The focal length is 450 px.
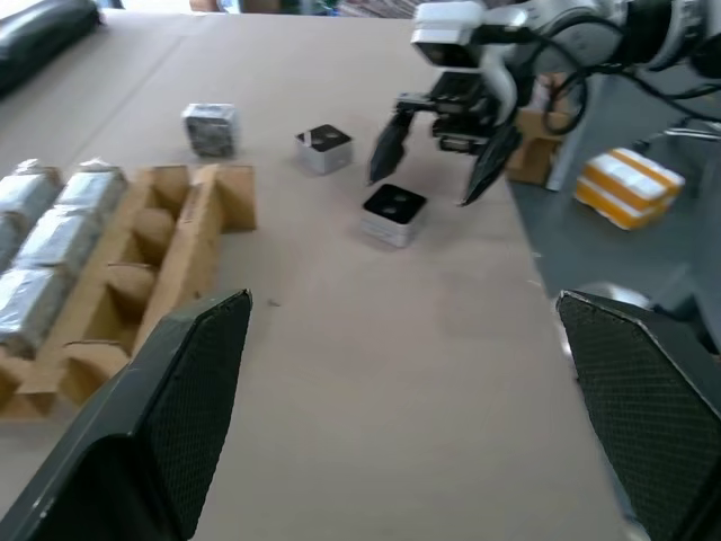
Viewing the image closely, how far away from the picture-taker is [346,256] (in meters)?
0.31

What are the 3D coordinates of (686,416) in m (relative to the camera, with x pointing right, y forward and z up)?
(0.046, 0.062, -0.021)

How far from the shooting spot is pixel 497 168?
0.31 m

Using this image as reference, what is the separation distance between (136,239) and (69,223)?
37 mm

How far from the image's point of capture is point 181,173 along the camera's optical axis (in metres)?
0.30

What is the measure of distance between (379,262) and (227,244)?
0.355 ft

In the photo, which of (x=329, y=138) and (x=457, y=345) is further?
(x=329, y=138)

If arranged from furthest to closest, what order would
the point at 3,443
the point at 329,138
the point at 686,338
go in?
1. the point at 329,138
2. the point at 3,443
3. the point at 686,338

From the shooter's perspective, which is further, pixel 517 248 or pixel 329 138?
pixel 329 138

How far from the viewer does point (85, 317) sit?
219 millimetres

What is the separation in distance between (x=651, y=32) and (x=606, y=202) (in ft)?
4.12

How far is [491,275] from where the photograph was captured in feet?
0.98

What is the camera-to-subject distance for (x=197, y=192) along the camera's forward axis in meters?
0.30

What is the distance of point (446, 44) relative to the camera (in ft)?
0.95

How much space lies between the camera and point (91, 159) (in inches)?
14.82

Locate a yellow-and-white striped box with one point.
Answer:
(628, 186)

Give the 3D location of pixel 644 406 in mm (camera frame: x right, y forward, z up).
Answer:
(46, 71, -22)

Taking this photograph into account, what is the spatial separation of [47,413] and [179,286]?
8.8cm
